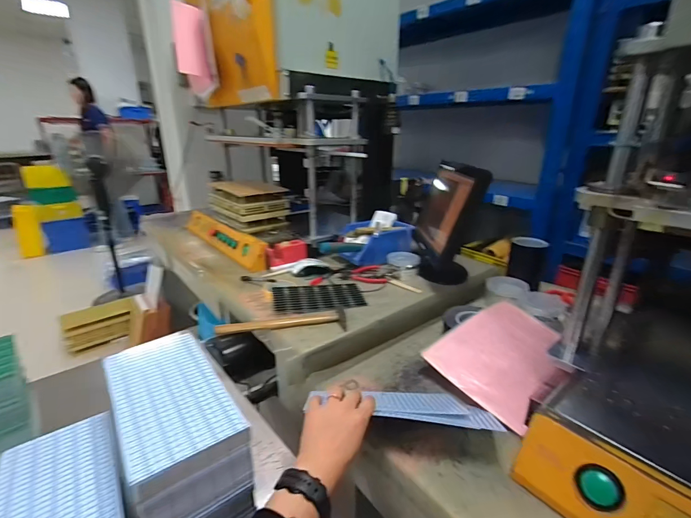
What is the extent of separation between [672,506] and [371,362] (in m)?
0.433

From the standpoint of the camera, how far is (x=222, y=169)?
1.902 meters

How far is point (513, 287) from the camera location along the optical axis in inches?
34.12

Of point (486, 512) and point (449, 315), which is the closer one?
point (486, 512)

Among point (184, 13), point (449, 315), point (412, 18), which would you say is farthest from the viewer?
point (412, 18)

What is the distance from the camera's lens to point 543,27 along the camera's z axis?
1500 mm

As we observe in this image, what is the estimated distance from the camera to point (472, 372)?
61.2 cm

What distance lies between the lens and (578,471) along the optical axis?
0.410 metres

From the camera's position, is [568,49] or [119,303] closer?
[568,49]

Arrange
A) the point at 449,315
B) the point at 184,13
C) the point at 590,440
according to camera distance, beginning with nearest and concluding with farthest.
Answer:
1. the point at 590,440
2. the point at 449,315
3. the point at 184,13

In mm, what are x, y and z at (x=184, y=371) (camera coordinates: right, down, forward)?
(-224, 156, 478)

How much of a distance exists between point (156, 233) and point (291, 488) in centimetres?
144.3

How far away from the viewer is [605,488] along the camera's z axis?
387mm

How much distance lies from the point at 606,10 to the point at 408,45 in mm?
984

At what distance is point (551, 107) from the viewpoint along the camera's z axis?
4.877 ft

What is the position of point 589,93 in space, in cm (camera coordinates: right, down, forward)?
(93.6, -63.3, 132.2)

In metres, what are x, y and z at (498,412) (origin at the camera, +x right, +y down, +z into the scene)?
(0.238, 0.239, 0.536)

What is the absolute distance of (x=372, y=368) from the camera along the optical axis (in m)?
0.658

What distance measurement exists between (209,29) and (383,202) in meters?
0.802

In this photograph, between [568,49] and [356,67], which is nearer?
[356,67]

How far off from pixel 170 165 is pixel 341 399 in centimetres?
189.9

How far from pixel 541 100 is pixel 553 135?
17.6 centimetres

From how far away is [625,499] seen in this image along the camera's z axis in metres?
0.374
